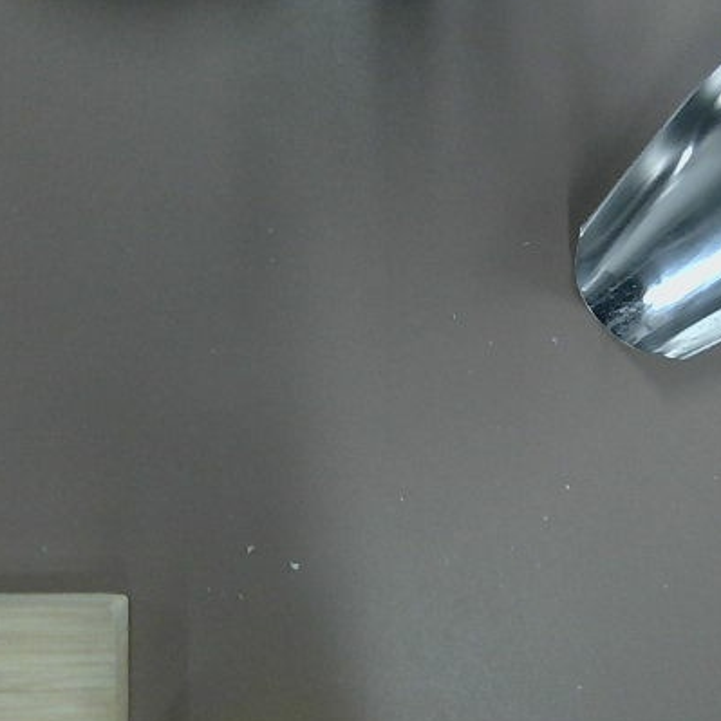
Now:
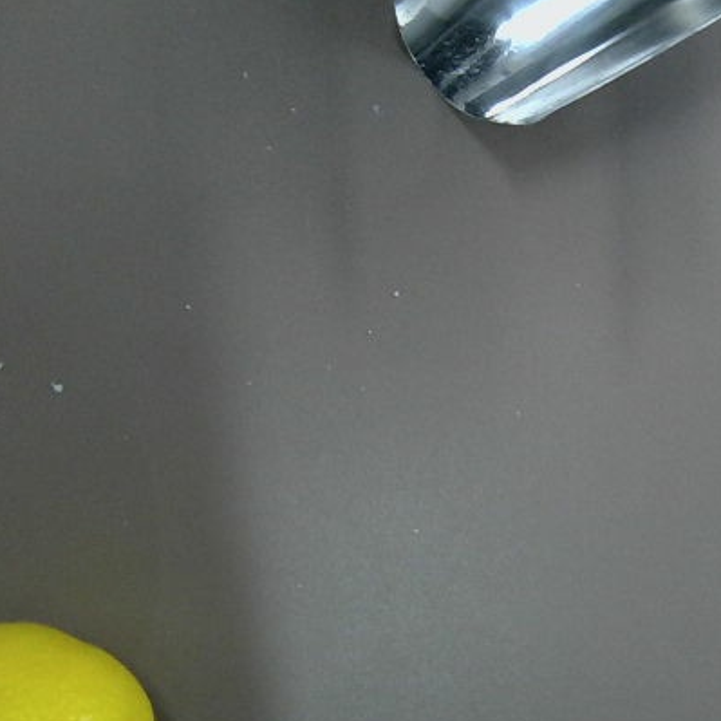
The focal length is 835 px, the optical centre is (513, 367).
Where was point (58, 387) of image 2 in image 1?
[295, 565]
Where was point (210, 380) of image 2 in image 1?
[416, 558]
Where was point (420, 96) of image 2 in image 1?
[589, 331]
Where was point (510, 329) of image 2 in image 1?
[657, 515]
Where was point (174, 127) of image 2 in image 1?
[398, 357]
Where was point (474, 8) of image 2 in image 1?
[636, 270]
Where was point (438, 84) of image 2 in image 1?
[605, 322]
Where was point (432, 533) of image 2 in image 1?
[591, 688]
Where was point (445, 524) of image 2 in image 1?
[602, 680]
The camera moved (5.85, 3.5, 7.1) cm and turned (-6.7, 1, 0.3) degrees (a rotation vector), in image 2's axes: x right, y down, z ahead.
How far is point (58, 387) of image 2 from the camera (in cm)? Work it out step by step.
Same point in image 1: (295, 565)
Lens distortion: small
Without the rotation = (295, 565) rotated by (6.7, -1, -0.3) degrees = (285, 466)
Shift in x = 285 - 58 = 227 px
Pixels from centre = 285 - 513 = -228 px
Depth = (focal length * move right - pixels from centre * move ahead) / shift = (835 * 5.85 - (-228) * 7.1) / 227 = (4884.75 - (-1618.8)) / 227 = 6503.55 / 227 = 28.7 cm
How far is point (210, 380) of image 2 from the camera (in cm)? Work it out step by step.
Same point in image 1: (416, 558)
Lens distortion: small
Without the rotation = (416, 558) rotated by (6.7, -1, -0.3) degrees = (404, 458)
Shift in x = 404 - 210 = 194 px
Pixels from centre = 404 - 513 = -109 px
Depth = (focal length * move right - pixels from centre * move ahead) / shift = (835 * 5.85 - (-109) * 7.1) / 194 = (4884.75 - (-773.9)) / 194 = 5658.65 / 194 = 29.2 cm
